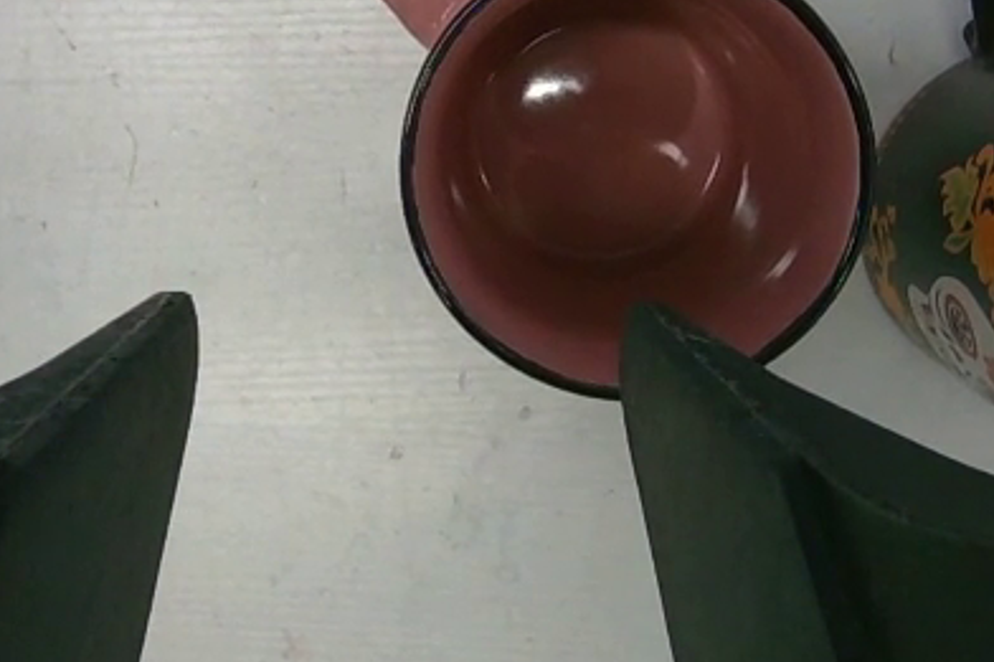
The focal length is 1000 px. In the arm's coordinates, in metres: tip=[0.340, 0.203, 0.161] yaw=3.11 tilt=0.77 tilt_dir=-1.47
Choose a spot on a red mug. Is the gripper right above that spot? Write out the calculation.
Red mug: at (637, 125)
Spot straight below the gripper: (435, 270)
Offset right in the picture ≈ 0.046 m
Offset up in the picture ≈ 0.023 m
Picture right, in the arm's axes = (cos(yaw), sin(yaw)) = (cos(3.11), sin(3.11)) = (-1.000, 0.032)
Picture up, in the arm's axes = (-sin(yaw), cos(yaw)) = (-0.032, -1.000)
Move = offset right · picture right + offset up · picture up = 0.046 · (-1.000, 0.032) + 0.023 · (-0.032, -1.000) = (-0.047, -0.022) m
Target = tip + move = (0.340, 0.203) + (-0.047, -0.022) = (0.293, 0.181) m
Length of the move = √((-0.047)² + (-0.022)²) = 0.052 m
Lined up (within 0.02 m)? 0.052 ≥ 0.02, so no
